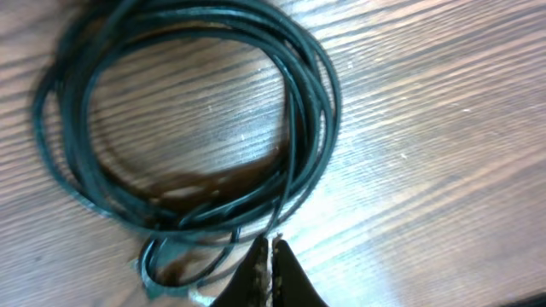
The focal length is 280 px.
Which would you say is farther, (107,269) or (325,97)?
(107,269)

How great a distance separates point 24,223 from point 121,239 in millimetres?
50

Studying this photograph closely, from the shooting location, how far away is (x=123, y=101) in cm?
12.8

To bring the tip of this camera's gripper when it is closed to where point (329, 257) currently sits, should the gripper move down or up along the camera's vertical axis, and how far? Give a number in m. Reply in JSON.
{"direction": "down", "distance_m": 0.043}

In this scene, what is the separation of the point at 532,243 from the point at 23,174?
0.37 m

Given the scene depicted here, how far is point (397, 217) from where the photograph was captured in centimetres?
19.5

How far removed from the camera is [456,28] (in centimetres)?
13.4

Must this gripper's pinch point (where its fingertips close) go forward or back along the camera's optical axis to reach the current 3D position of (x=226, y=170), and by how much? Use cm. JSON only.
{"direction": "forward", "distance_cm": 6.0}

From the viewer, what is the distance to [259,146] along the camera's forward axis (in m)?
0.15

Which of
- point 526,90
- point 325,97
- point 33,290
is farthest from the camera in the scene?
point 33,290

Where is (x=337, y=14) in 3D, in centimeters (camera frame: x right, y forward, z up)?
(2.8, 12.3, 6.2)

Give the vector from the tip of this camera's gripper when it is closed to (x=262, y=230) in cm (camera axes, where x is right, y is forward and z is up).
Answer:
(-0.7, 8.7, -1.6)

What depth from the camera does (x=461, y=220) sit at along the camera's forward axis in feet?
0.68

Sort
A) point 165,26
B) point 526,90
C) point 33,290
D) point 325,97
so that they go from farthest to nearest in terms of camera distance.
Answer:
point 33,290 → point 526,90 → point 325,97 → point 165,26

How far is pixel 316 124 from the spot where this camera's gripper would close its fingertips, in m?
0.07

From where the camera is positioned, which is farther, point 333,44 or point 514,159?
point 514,159

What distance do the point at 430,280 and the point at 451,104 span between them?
16.7cm

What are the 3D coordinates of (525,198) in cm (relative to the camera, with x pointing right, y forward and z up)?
(18.7, 20.5, -3.3)

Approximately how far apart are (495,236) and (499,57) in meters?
0.15

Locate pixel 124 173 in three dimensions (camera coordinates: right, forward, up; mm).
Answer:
(-79, 146, -10)

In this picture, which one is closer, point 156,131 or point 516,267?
point 156,131

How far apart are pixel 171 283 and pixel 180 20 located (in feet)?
0.56

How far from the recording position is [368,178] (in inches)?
6.81

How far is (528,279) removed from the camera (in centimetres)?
26.5

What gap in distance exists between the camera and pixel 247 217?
16.3cm

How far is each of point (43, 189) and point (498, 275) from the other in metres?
0.36

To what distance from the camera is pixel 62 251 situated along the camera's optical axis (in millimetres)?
167
